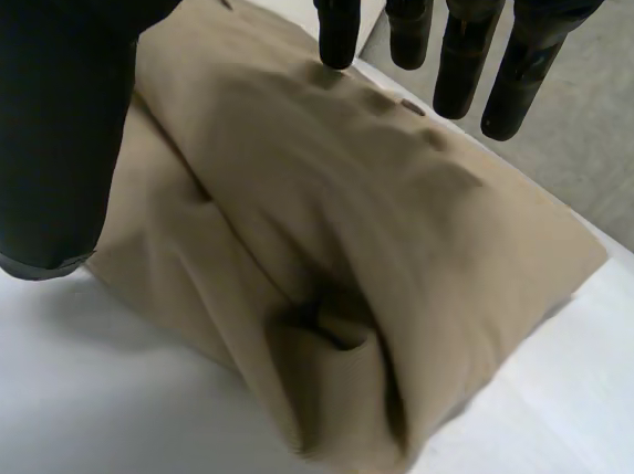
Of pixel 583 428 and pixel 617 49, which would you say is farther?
pixel 617 49

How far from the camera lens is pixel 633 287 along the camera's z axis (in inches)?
15.79

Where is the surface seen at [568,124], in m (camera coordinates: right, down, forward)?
(0.380, -0.171, 0.652)

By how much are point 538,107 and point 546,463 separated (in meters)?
0.66

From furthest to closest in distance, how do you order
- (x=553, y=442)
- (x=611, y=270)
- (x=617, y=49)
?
(x=617, y=49) → (x=611, y=270) → (x=553, y=442)

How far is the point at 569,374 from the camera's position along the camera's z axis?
207mm

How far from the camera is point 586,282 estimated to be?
0.34 m

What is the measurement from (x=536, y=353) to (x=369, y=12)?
0.84m

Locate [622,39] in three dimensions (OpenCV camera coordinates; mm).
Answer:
(428, -278, 602)

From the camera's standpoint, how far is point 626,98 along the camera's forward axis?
599 mm

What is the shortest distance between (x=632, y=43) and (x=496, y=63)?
0.19 m

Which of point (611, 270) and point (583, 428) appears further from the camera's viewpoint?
point (611, 270)

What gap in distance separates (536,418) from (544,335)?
0.07m

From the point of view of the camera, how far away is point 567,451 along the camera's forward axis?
16.0 centimetres

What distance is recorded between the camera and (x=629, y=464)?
17.0cm

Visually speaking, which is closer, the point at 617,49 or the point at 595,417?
the point at 595,417

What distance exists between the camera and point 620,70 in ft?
1.98

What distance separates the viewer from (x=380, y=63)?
0.91m

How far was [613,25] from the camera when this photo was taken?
609mm

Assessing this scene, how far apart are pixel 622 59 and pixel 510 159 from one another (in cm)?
19.8

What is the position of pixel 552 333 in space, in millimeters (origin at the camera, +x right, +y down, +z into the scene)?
(128, 52, 235)

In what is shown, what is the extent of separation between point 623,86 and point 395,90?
360mm

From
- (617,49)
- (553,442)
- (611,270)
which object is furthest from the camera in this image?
(617,49)
